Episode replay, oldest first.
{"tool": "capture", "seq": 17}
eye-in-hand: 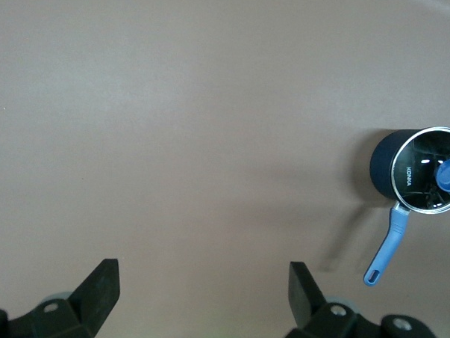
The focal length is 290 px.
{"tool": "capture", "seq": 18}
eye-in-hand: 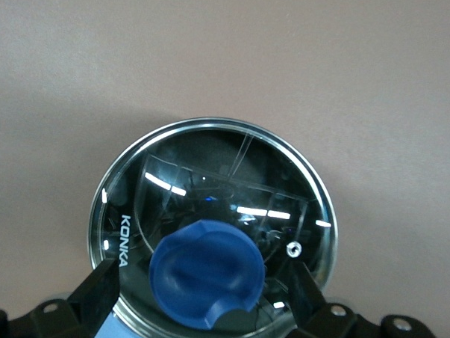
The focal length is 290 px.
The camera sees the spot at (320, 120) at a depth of 28 centimetres.
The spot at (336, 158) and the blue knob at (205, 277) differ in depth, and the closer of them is the blue knob at (205, 277).
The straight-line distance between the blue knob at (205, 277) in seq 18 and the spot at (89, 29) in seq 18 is 24 centimetres.
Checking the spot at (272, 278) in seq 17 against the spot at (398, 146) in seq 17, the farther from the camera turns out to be the spot at (272, 278) in seq 17.
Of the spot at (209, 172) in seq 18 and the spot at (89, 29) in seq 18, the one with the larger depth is the spot at (89, 29) in seq 18.
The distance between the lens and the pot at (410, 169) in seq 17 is 58 centimetres.
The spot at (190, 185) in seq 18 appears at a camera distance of 20 centimetres.
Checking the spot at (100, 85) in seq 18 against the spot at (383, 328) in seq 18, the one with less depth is the spot at (383, 328) in seq 18.
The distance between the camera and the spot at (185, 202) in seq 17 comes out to 63 centimetres.
